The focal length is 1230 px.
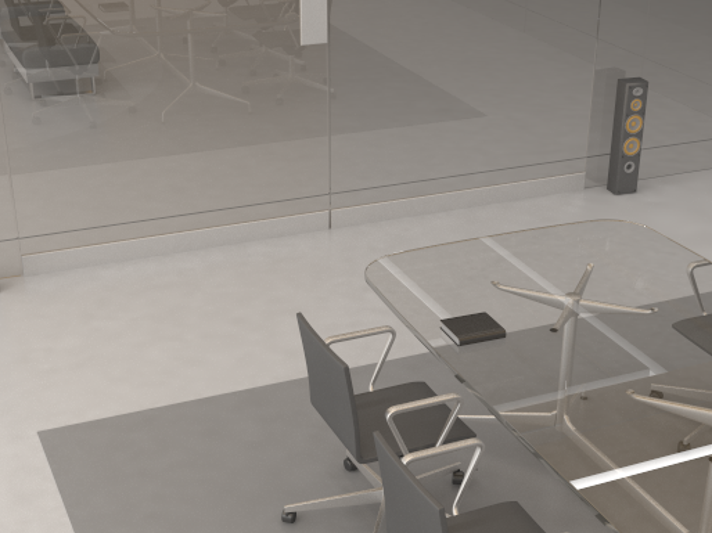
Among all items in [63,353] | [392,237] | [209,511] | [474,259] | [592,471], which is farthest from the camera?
[392,237]

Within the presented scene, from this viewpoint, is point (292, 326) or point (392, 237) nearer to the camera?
point (292, 326)

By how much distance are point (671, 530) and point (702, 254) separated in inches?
148

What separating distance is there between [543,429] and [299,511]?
1212mm

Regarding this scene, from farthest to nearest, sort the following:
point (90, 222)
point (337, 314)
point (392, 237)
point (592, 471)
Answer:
point (392, 237), point (90, 222), point (337, 314), point (592, 471)

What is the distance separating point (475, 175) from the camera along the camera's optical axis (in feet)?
24.0

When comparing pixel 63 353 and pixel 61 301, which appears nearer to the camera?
pixel 63 353

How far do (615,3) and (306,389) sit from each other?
3311 mm

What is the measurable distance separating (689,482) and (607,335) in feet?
3.00

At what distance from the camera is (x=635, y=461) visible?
3.54 m

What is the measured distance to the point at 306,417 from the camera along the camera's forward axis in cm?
515

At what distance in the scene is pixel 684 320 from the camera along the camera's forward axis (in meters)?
4.39

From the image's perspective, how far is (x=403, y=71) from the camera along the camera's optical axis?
6.86 m

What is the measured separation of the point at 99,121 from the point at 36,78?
0.38 meters

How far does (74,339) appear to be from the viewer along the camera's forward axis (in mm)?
5799

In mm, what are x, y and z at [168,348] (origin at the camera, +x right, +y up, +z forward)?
(-869, -380, 5723)

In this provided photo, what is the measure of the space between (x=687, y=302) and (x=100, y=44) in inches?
126

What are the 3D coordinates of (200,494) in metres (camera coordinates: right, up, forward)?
(-0.59, -0.86, 4.64)

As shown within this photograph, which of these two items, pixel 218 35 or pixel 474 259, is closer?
pixel 474 259

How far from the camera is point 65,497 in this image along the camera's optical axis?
4619mm

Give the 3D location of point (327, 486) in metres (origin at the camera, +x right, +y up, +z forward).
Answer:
(-0.11, -0.84, 4.69)

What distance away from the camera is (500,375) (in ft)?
13.2

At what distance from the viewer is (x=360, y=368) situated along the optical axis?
18.2ft
